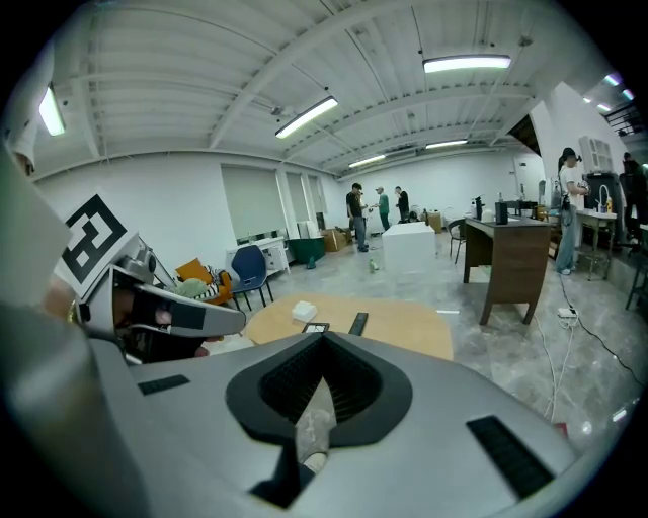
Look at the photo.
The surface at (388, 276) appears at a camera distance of 2.06 m.
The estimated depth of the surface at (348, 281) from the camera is 2.18 m.
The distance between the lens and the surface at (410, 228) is 2.25 m.
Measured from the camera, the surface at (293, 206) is 4.14 m away.
